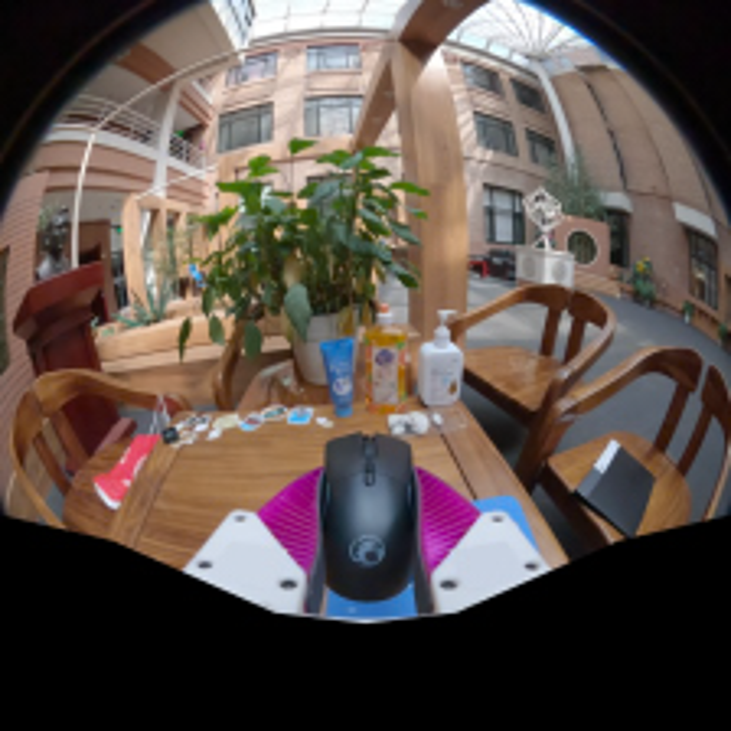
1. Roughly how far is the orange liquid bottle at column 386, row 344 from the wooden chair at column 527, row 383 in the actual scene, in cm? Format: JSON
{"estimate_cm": 73.4}
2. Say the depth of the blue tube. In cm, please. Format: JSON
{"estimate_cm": 53.5}
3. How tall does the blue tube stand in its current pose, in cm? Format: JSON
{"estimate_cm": 15.2}
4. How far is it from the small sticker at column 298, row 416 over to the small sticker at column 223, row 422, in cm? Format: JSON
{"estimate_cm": 17.2}
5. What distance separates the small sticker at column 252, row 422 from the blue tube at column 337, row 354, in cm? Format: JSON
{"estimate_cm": 23.7}
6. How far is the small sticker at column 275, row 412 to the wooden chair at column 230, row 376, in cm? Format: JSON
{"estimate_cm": 41.3}
